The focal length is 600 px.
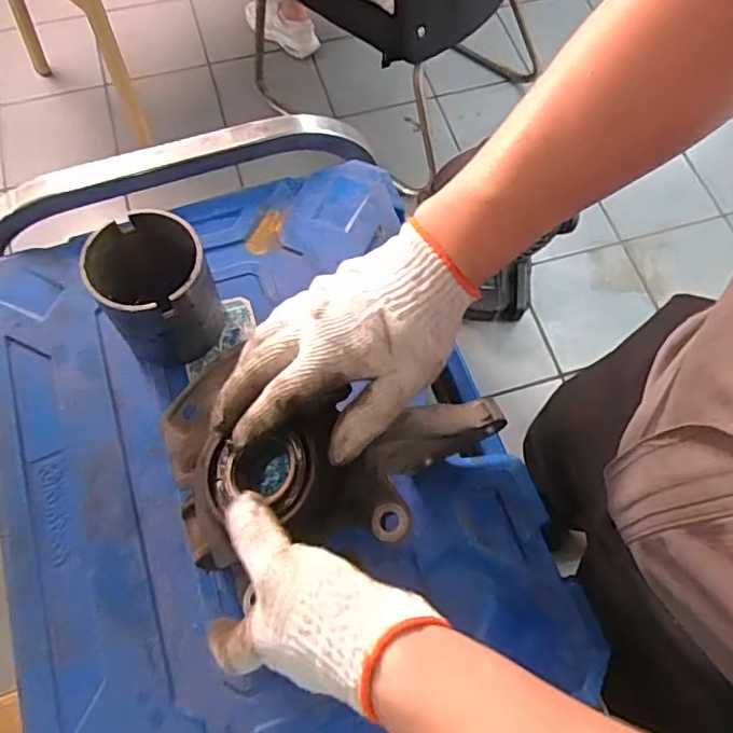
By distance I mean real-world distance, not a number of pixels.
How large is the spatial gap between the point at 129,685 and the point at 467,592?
25.0 cm

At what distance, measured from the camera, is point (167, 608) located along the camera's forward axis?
44.5 cm

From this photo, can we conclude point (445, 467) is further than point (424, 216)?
Yes

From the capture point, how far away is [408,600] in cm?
29.8

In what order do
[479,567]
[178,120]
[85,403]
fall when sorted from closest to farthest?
[479,567] → [85,403] → [178,120]

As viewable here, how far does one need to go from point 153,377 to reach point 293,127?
0.28 metres

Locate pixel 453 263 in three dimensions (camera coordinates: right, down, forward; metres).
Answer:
(0.050, -0.059, 0.348)

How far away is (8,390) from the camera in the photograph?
1.700 ft

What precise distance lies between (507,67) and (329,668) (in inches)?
74.66

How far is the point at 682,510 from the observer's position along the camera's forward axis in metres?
0.29

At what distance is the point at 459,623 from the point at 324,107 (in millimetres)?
1823

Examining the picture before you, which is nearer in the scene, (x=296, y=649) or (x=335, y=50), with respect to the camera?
(x=296, y=649)

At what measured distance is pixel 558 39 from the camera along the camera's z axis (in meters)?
2.03

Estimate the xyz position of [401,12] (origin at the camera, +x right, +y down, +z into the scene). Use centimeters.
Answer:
(7.8, -78.5, 133.8)

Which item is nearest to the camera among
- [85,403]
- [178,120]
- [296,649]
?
[296,649]

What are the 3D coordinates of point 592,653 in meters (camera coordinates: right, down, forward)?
(0.160, 0.203, 0.427)

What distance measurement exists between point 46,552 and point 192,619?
12.7cm

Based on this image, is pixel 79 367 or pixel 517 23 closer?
pixel 79 367

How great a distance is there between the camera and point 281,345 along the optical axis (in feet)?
1.18

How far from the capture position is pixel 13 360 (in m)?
0.53

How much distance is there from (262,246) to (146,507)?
0.847ft

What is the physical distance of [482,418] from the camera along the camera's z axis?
44.8 centimetres

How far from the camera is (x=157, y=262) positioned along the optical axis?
1.541ft
